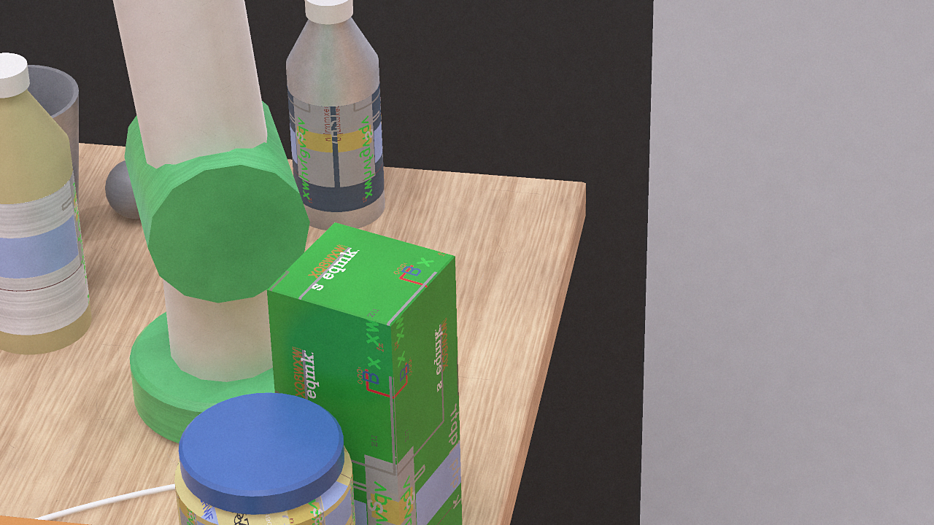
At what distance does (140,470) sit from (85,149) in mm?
358

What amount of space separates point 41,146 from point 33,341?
5.18 inches

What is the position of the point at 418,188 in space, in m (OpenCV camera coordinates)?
(-0.032, -0.050, 1.681)

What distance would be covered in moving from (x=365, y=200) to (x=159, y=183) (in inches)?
11.19

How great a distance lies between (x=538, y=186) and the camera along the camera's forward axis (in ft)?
5.514

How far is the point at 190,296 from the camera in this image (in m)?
1.393

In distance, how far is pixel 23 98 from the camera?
1.464 m

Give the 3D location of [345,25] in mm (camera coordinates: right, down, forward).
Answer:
(-76, -149, 1577)

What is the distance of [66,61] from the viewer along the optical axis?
207.2 cm

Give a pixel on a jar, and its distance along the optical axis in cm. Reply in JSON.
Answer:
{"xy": [264, 464], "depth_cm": 120.0}

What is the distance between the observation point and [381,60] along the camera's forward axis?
6.624ft

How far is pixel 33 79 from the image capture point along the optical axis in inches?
63.30

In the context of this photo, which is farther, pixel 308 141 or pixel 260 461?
pixel 308 141

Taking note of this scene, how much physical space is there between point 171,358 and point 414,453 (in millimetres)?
252

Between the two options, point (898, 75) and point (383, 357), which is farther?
point (898, 75)

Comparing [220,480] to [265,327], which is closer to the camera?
[220,480]

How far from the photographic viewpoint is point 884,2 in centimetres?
369.0

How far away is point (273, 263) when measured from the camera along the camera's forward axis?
139.5 cm
